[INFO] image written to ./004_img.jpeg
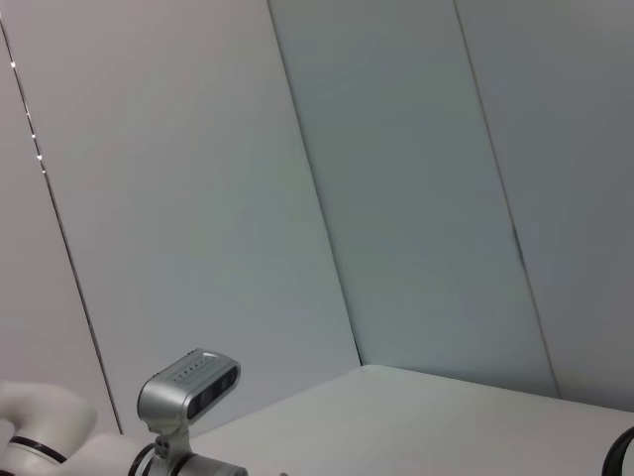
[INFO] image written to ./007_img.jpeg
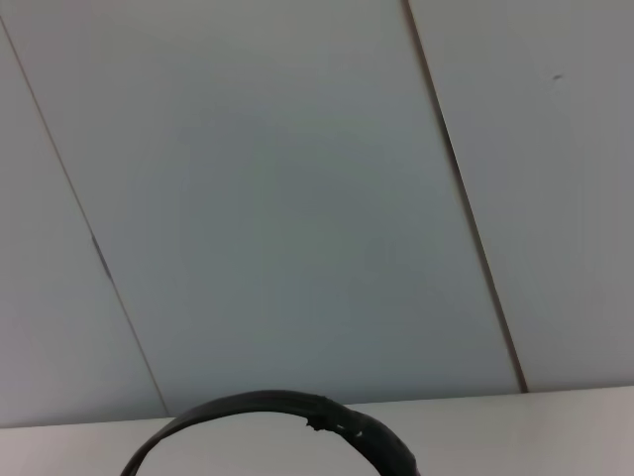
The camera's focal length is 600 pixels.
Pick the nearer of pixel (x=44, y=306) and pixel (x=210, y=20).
The nearer one is pixel (x=210, y=20).
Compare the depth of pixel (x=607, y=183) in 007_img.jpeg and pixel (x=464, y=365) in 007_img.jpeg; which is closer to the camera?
Going with pixel (x=607, y=183) in 007_img.jpeg.
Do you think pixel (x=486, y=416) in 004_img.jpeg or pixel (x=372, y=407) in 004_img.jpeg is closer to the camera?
Pixel (x=486, y=416) in 004_img.jpeg is closer.
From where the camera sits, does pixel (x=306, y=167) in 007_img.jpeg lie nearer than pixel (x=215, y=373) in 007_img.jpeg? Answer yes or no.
yes
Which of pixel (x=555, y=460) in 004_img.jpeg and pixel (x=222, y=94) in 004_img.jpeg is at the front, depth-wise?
That would be pixel (x=555, y=460) in 004_img.jpeg.
